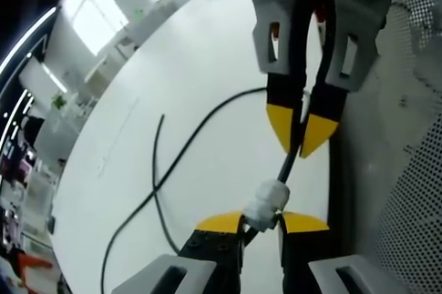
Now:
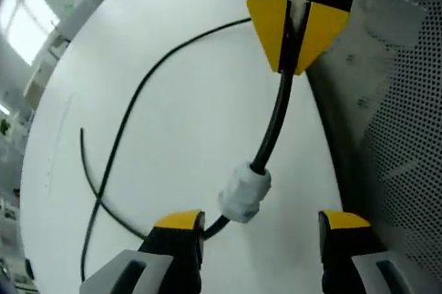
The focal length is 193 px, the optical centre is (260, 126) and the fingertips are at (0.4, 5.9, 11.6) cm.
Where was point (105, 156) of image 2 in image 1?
[170, 158]
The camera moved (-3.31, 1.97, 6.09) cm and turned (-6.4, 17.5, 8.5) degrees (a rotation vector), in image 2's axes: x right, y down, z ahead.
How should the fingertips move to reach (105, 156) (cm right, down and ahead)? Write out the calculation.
In image 1: (170, 158)
Lens distortion: too large to triangulate
Depth ≈ 21.7 cm
Right of the camera ≈ -23.1 cm
Down from the camera ≈ 4.5 cm
From the fingertips = (right, down, depth) - fingertips = (-23.1, 4.5, 21.7) - (0.4, 5.9, 11.6) = (-23.5, -1.4, 10.1) cm
Between the fingers? no
